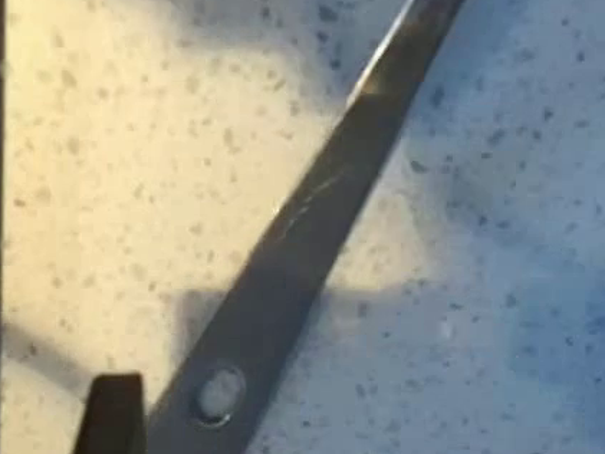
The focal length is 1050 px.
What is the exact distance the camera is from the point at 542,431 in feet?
0.920

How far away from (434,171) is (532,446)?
0.080 meters

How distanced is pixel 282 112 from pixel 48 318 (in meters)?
0.076

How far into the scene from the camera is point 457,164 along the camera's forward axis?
0.860 feet

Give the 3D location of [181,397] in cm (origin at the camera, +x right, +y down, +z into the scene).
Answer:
(-3.1, 4.3, 26.5)

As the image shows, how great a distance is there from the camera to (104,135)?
0.249m

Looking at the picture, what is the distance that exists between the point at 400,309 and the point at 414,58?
6.2 cm

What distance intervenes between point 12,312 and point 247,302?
58 millimetres

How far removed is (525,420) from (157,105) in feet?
0.413

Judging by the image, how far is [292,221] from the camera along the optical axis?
25.9cm

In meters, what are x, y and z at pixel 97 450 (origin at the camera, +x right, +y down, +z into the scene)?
(-0.026, 0.029, 0.131)

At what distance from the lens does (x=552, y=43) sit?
0.259m

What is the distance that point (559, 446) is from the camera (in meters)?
0.282

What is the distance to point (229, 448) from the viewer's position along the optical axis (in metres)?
0.270

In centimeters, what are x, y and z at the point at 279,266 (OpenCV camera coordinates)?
(-0.6, 1.0, 26.1)

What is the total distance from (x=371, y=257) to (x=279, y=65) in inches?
2.07

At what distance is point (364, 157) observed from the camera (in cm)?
25.8

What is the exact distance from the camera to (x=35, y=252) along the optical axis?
25.3cm
